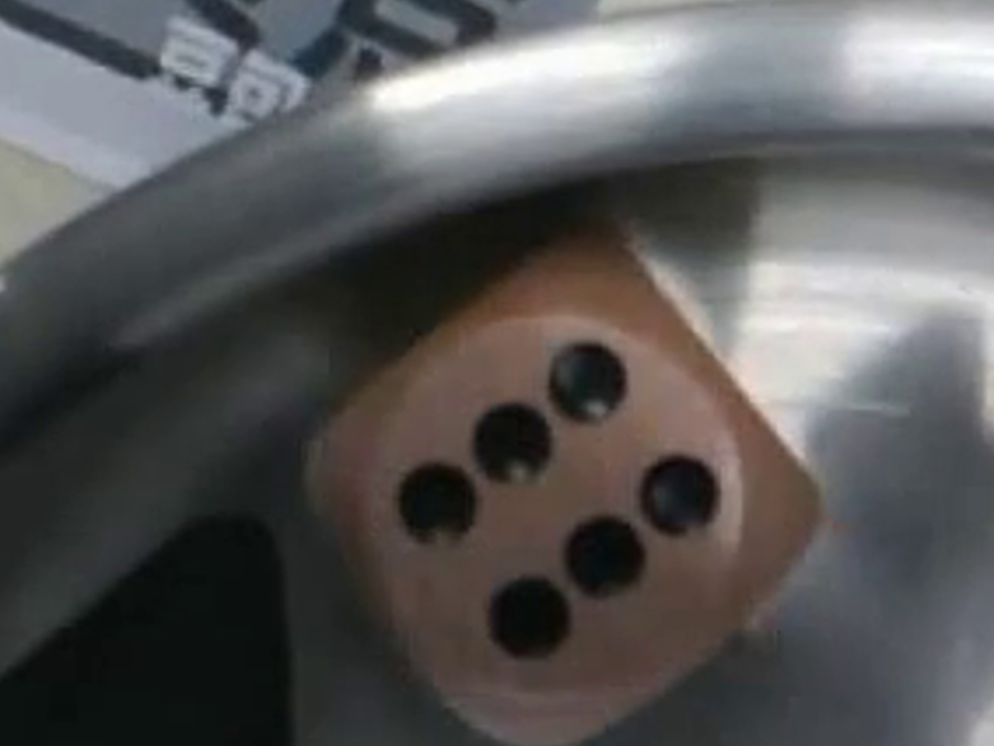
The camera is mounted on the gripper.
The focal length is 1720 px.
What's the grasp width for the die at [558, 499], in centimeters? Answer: 2.9 cm
